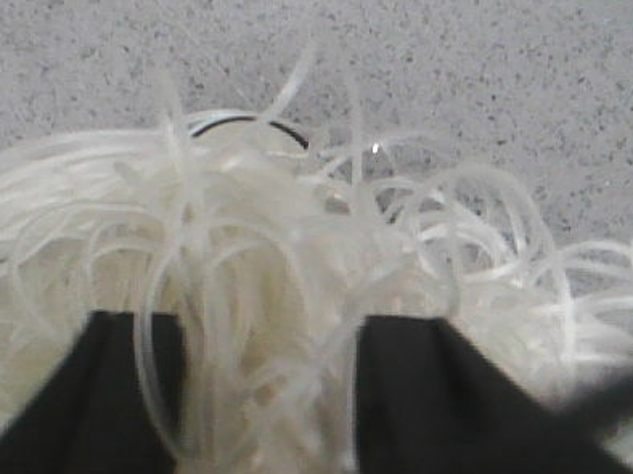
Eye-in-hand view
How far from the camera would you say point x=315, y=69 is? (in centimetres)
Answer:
26.9 cm
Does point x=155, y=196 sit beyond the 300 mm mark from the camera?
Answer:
no
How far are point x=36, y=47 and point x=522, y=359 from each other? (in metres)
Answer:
0.179 m
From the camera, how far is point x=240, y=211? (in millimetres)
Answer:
151 mm
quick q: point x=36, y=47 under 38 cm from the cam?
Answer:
yes
